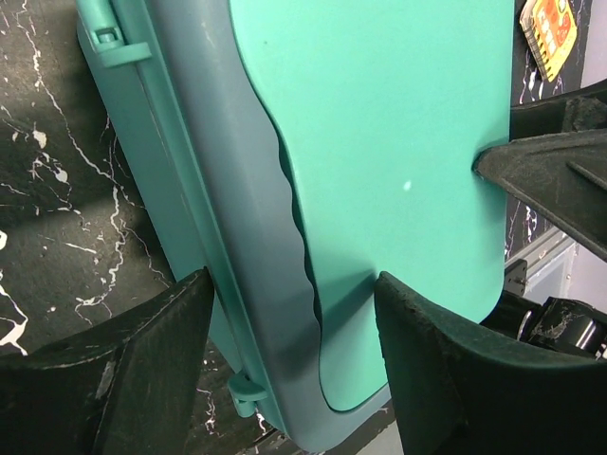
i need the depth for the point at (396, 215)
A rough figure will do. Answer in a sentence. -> I'd say 0.15 m.
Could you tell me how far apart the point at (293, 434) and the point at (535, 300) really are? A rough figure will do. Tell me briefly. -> Approximately 0.65 m.
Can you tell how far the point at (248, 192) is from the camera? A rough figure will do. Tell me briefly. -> Close to 0.11 m.
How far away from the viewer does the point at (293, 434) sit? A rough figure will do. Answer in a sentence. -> The camera is 0.14 m from the point at (293, 434).
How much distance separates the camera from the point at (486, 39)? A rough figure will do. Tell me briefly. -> 0.15 m or so.
